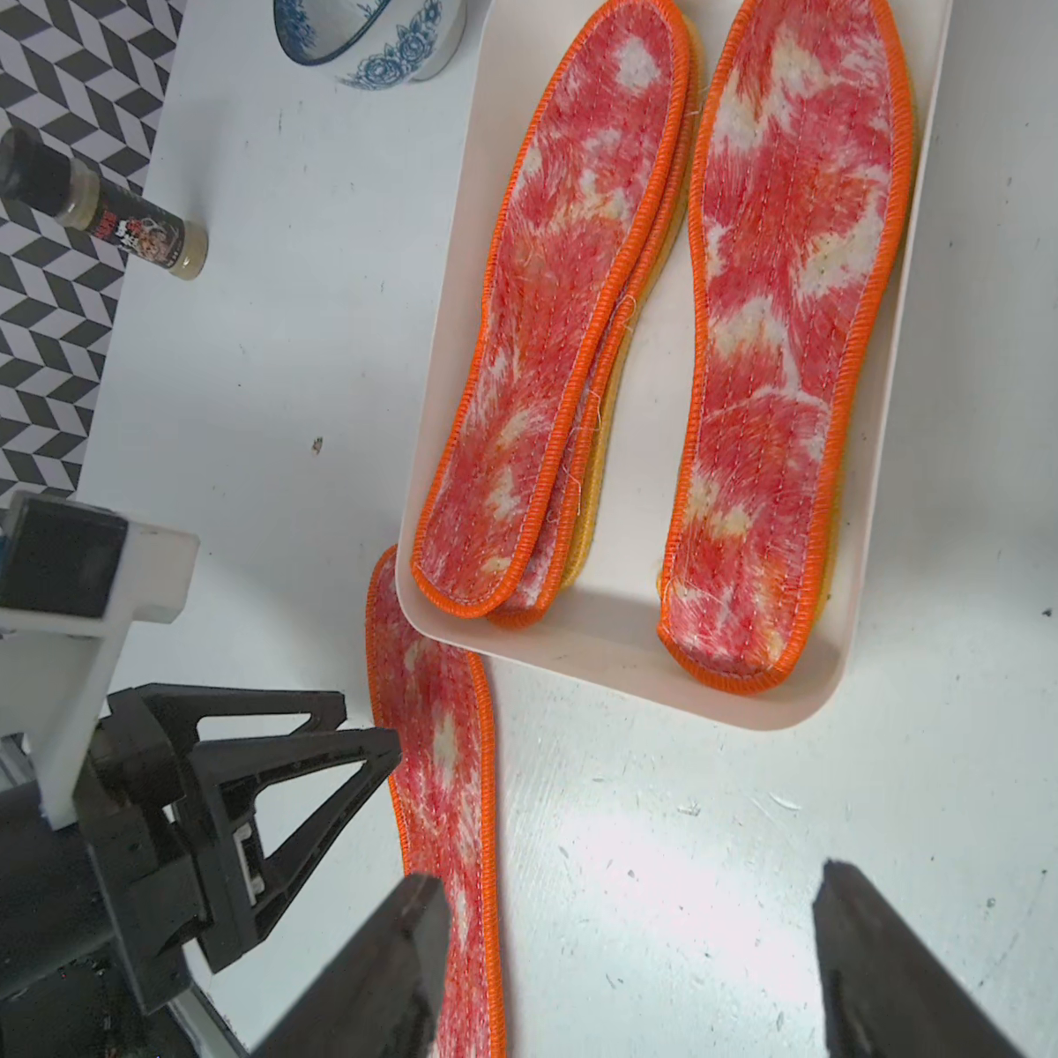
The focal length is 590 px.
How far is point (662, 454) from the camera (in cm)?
24.4
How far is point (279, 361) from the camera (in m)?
0.382
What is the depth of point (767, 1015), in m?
0.205
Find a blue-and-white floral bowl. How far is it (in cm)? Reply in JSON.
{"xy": [378, 41], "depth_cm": 29.2}
